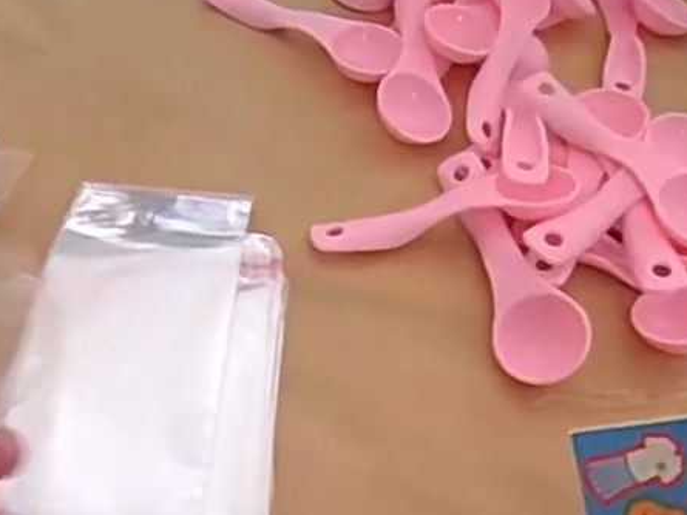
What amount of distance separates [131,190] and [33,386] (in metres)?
0.090

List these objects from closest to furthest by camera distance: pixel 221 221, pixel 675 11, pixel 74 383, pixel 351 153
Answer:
pixel 74 383 < pixel 221 221 < pixel 351 153 < pixel 675 11

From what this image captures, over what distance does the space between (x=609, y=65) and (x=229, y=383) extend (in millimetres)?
256

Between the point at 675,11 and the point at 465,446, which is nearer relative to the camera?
the point at 465,446

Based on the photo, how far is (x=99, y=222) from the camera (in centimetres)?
36.9

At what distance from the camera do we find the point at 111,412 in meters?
0.335

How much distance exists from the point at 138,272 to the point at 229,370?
0.053 metres

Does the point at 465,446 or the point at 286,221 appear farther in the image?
the point at 286,221

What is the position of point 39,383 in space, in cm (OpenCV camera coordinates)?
(-10.8, 4.5, 33.6)

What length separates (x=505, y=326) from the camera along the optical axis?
14.64 inches

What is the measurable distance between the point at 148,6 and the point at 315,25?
8.5 cm

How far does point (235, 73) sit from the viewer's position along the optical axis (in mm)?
454

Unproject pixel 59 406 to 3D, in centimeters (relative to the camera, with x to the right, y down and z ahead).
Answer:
(-10.0, 5.2, 33.3)

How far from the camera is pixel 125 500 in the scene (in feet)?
1.042

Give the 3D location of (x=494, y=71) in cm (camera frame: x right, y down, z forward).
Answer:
(7.0, -8.6, 44.2)

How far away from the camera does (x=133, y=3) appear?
47.0 cm

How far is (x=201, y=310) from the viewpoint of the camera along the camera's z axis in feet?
1.172

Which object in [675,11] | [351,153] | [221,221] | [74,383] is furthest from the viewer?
[675,11]

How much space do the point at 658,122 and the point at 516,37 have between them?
7.8cm

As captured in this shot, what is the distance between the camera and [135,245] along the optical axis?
14.43 inches

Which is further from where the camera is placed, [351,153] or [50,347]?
[351,153]

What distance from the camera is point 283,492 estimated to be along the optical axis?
0.334m

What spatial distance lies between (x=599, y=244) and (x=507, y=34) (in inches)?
4.48
